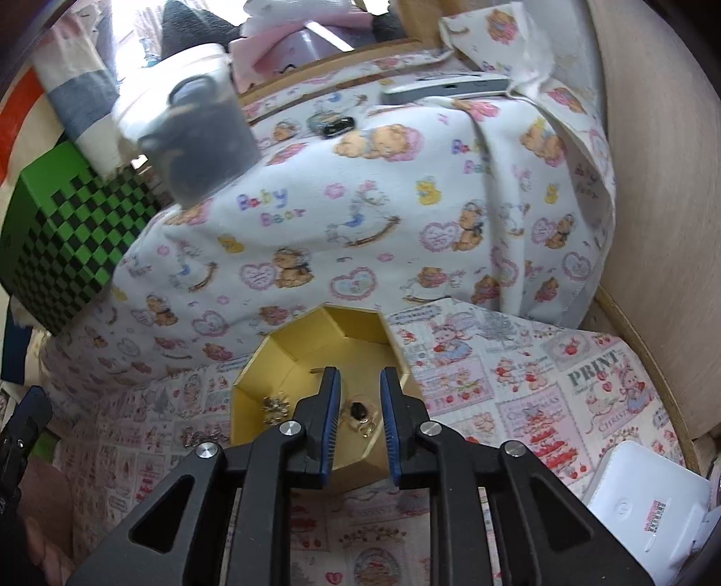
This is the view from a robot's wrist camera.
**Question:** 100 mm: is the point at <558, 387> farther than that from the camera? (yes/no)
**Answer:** Yes

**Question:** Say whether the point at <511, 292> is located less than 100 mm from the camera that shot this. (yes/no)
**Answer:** No

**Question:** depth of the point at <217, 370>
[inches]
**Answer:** 9.7 in

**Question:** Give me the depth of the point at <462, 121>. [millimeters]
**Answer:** 129 mm

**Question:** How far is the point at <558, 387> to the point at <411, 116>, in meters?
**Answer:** 0.201 m

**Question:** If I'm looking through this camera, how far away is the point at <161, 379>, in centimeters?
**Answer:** 26.5 cm

